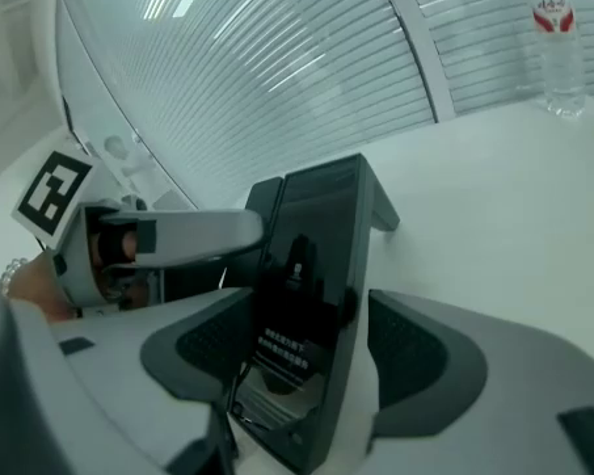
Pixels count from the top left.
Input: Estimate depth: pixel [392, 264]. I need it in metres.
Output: 0.208 m
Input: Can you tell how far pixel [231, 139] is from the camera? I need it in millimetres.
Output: 547 mm
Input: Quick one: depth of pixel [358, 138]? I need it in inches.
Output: 15.3 in
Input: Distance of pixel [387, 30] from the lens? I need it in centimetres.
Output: 20.0 cm
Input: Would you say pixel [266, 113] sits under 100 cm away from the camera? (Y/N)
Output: Y
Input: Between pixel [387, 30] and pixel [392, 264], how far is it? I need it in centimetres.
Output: 37.6 cm
